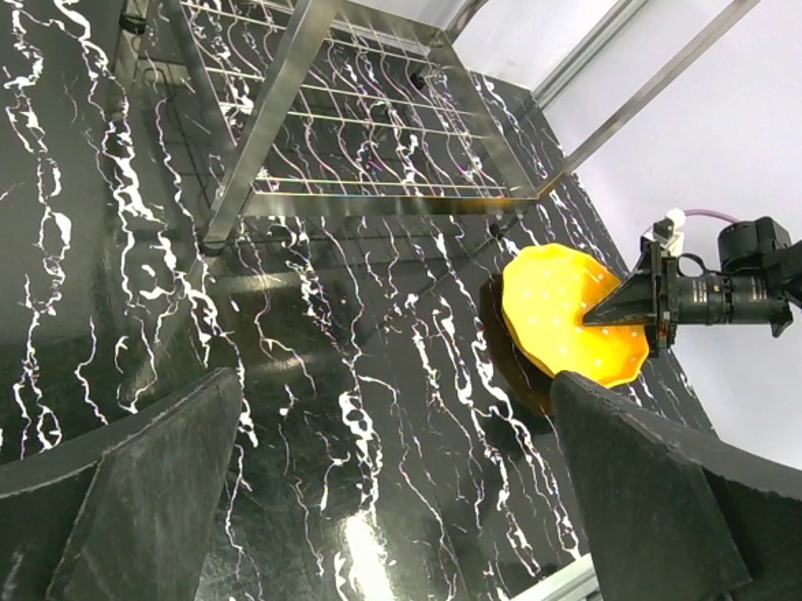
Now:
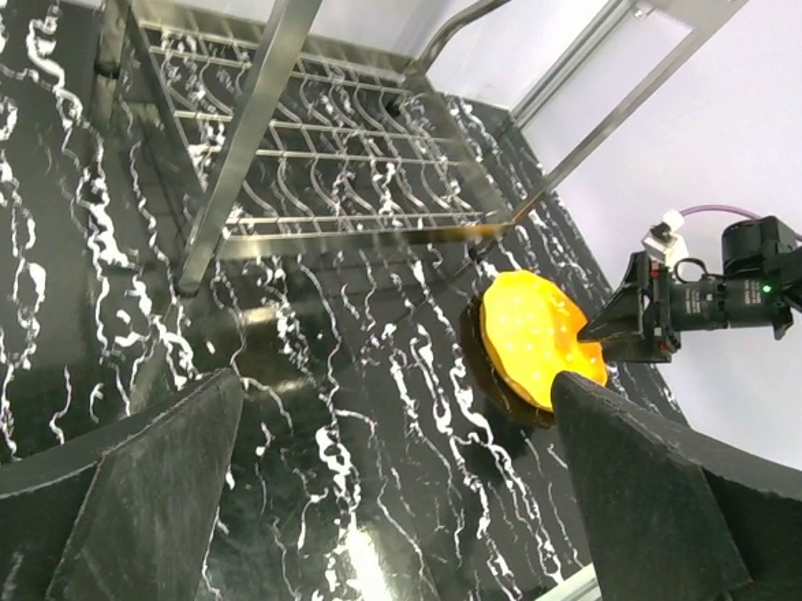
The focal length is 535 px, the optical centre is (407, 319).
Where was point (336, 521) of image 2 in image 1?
[358, 485]
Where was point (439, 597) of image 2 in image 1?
[459, 566]
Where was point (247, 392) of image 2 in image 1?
[271, 354]
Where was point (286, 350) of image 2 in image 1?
[309, 313]
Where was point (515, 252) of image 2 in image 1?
[536, 230]
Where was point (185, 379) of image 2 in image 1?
[209, 336]
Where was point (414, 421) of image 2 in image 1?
[436, 391]
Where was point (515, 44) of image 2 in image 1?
[541, 21]
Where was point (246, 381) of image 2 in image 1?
[270, 343]
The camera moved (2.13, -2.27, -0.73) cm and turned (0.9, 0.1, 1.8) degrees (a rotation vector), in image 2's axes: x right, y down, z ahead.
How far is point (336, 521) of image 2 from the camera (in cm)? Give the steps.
In image 1: (358, 485)
Lens distortion: small
Without the rotation = (358, 485) rotated by (-0.9, -0.1, -1.8) degrees = (362, 496)
Shift in x = 362 - 336 = 26 px
Pixels from centre = 362 - 407 = -45 px
Depth = (focal length × move right - pixels from centre × move ahead) / shift = (535 × 2.13 - (-45) × (-0.73)) / 26 = (1139.55 - 32.85) / 26 = 1106.7 / 26 = 42.6 cm
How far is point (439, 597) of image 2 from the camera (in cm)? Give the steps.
In image 1: (459, 566)
Lens distortion: small
Without the rotation = (459, 566) rotated by (-0.9, -0.1, -1.8) degrees = (466, 574)
Shift in x = 466 - 439 = 27 px
Pixels from centre = 466 - 407 = 59 px
Depth = (focal length × move right - pixels from centre × move ahead) / shift = (535 × 2.13 - 59 × (-0.73)) / 27 = (1139.55 - (-43.07)) / 27 = 1182.62 / 27 = 43.8 cm
